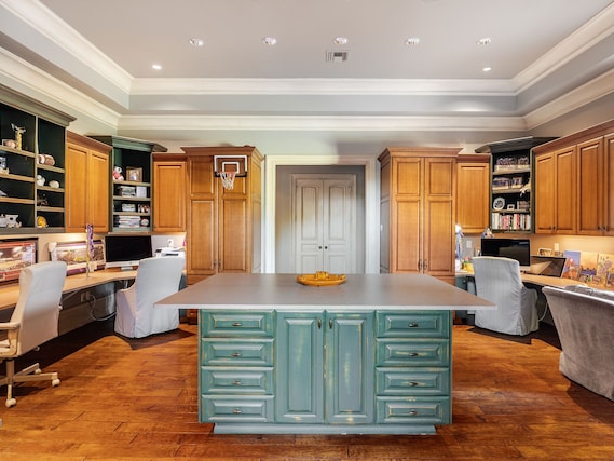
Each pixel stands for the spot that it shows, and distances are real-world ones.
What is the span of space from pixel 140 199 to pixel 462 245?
481 cm

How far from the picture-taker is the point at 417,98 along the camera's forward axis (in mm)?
4681

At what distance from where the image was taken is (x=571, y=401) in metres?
2.67

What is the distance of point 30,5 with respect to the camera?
3.11m

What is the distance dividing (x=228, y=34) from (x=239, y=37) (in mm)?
117

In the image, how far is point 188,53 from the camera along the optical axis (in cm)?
394

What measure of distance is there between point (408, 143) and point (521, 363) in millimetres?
3325

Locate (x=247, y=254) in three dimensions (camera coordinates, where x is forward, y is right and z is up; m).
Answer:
(4.69, -0.83, -0.33)

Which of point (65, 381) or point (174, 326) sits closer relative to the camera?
point (65, 381)

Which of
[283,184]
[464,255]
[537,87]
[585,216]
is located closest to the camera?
[585,216]

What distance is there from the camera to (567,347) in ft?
9.95

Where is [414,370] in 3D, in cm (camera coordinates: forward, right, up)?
(216, 70, -91)

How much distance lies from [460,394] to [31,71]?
5.30m

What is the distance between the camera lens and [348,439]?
2.19 metres

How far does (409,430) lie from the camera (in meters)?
2.21

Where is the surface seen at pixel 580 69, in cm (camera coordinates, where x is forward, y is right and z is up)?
(360, 298, 175)

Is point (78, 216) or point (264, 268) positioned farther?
point (264, 268)

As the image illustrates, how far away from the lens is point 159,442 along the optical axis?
2.21 metres

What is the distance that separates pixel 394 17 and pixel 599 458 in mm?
3802

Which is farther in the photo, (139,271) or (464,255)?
(464,255)

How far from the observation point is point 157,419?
2.46 meters

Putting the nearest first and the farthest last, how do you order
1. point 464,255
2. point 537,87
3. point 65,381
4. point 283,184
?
point 65,381, point 537,87, point 464,255, point 283,184

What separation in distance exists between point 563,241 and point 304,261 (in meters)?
4.13
